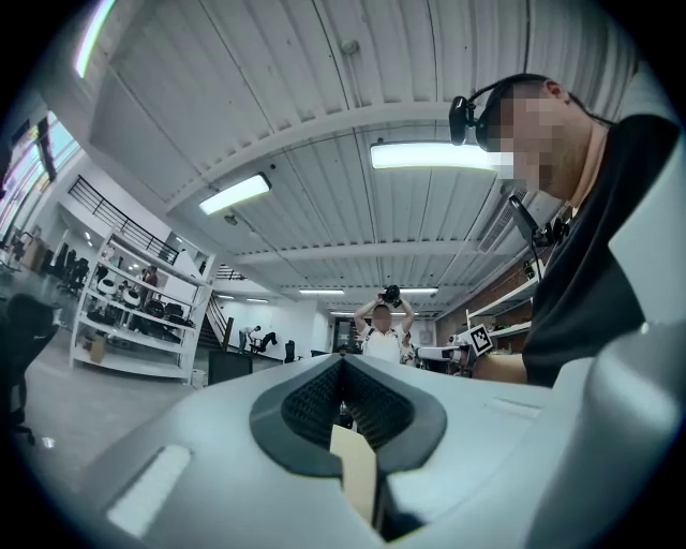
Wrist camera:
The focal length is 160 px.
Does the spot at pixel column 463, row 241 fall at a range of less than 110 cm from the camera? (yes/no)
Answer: no
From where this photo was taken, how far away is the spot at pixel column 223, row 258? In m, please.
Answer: 3.317 m
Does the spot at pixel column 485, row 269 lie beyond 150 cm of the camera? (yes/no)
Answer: yes
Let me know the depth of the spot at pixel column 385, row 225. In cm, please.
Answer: 229.1 cm
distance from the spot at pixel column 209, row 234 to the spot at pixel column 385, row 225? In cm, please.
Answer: 352.1 cm
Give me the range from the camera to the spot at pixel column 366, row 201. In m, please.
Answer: 1.916 m
